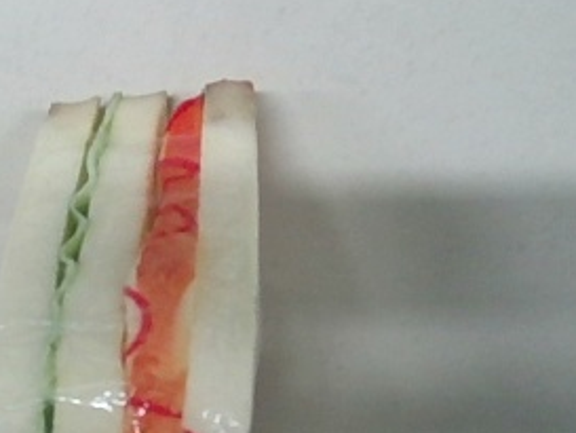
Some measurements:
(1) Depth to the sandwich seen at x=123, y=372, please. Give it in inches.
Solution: About 5.2 in
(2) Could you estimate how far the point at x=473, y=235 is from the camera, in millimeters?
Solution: About 205 mm
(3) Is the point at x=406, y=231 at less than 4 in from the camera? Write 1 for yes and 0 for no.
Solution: 0
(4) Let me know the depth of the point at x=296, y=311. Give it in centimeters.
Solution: About 20.8 cm
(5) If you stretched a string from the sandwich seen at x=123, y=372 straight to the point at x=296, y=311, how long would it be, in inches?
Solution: About 3.2 in
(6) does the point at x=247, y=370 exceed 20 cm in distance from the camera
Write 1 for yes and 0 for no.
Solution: 0
